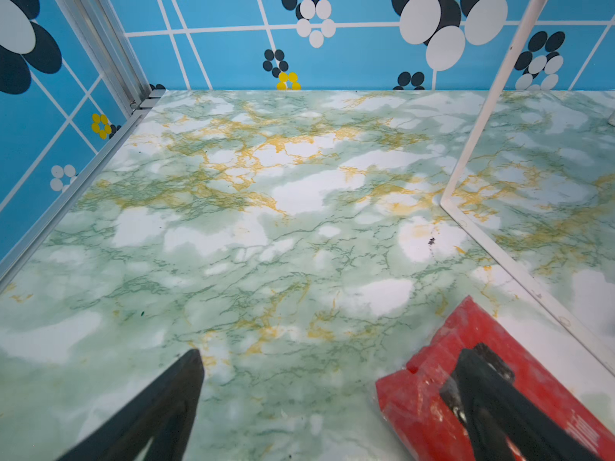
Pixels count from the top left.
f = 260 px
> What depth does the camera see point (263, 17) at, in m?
Depth: 0.340 m.
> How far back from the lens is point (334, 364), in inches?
Roughly 6.4 in from the viewpoint.
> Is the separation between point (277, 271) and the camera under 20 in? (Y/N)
Y
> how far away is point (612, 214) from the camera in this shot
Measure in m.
0.210 m or so.
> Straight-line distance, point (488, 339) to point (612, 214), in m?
Somewhere around 0.201 m.
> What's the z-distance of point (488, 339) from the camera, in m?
Roughly 0.140 m from the viewpoint.
